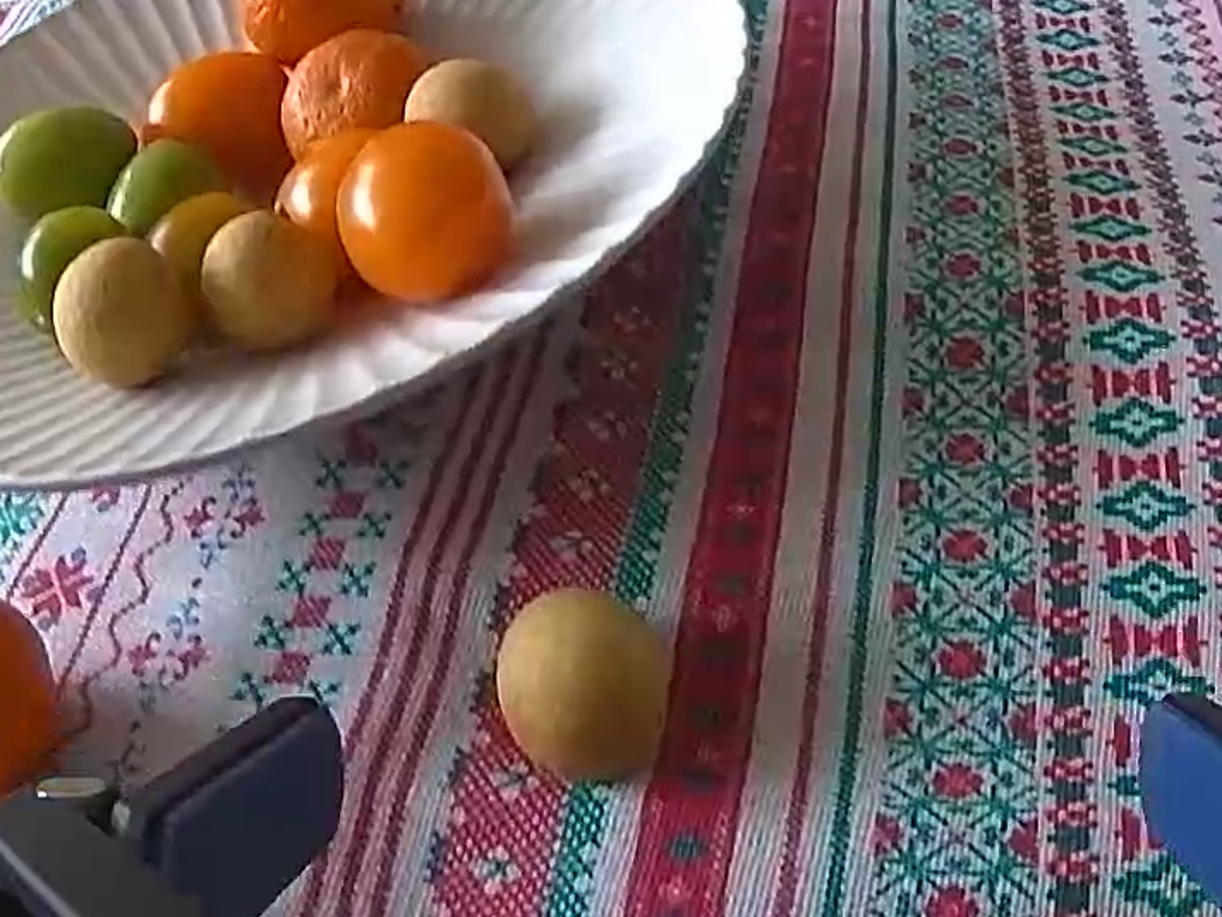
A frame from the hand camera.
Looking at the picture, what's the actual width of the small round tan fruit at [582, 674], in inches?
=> I'd say 1.0 in.
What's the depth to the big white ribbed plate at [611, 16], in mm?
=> Approximately 270 mm.
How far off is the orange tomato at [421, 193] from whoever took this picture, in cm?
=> It's 20.5 cm away.
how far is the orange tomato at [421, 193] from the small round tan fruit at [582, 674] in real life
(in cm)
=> 8.5 cm
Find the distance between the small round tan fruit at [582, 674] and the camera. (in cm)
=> Approximately 17.2 cm.
